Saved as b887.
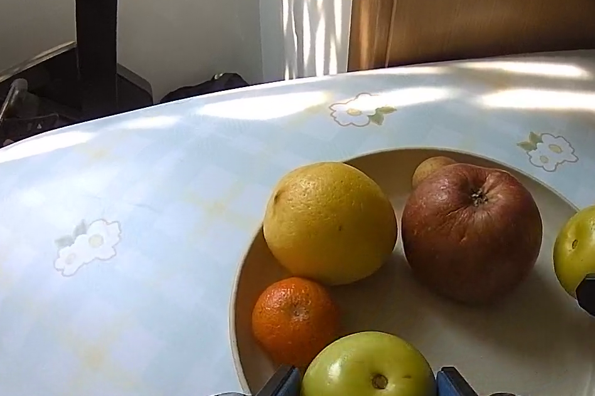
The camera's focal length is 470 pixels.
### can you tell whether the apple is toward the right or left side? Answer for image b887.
Right.

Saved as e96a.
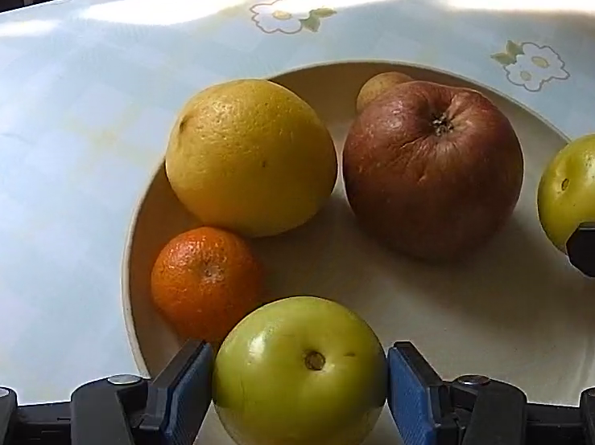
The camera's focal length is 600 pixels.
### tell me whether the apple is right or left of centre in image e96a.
Right.

